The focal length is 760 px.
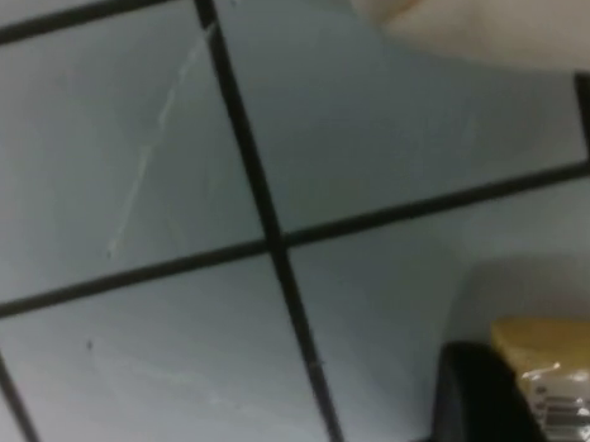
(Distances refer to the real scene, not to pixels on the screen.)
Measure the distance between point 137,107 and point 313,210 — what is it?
34mm

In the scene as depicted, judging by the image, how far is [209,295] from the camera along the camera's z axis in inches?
5.34

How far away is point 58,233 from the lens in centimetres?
13.1

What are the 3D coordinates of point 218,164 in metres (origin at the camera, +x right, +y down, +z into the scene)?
(-0.013, -0.010, 0.128)

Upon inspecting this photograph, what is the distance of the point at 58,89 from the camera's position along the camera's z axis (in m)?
0.12

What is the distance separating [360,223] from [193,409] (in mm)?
47

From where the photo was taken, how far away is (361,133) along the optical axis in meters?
0.13

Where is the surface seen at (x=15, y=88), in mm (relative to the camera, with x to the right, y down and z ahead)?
(-45, -22, 122)

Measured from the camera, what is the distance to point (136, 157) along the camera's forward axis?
128 mm

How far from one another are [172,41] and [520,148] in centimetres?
5.9

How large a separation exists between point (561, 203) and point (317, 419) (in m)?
0.06

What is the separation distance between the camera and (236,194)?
13.0cm

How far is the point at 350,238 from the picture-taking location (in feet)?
0.43

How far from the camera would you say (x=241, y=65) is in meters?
0.12

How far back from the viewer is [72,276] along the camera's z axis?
134 mm

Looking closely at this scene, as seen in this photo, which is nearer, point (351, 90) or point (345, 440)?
point (351, 90)

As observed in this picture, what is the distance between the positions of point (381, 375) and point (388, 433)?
0.01 meters

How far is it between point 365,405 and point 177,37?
7.4cm

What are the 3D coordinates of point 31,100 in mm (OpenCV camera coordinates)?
(-43, -20, 123)
